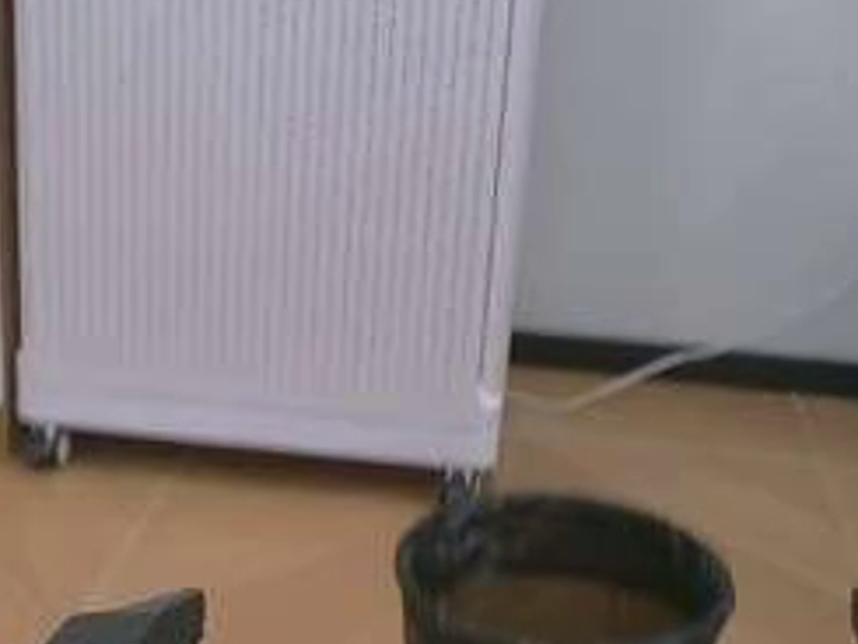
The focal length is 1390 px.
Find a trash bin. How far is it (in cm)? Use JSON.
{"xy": [562, 617], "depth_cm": 108.5}
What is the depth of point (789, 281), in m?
2.013
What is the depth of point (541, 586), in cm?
108.5
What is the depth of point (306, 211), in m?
1.511
